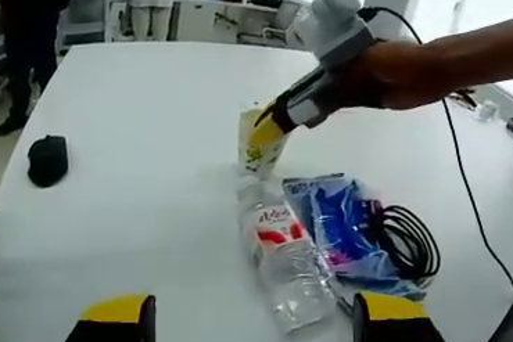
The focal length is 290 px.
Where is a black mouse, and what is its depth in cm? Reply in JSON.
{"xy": [49, 164], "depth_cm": 31.4}
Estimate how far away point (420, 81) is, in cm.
24.5
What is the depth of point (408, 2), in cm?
230.4
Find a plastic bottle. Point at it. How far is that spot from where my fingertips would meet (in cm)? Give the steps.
Where the fingertips would meet: at (248, 282), depth ≈ 12.4 cm
Plastic bottle: at (293, 272), depth ≈ 26.0 cm
Forward = object depth - fingertip depth = 26.0 - 12.4 = 13.6 cm
Right of the fingertips ≈ 3.9 cm
Down from the fingertips ≈ 4.5 cm
Total distance = sqrt(forward^2 + right^2 + down^2) = sqrt(13.6^2 + 3.9^2 + 4.5^2) = 14.8 cm
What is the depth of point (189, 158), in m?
0.421
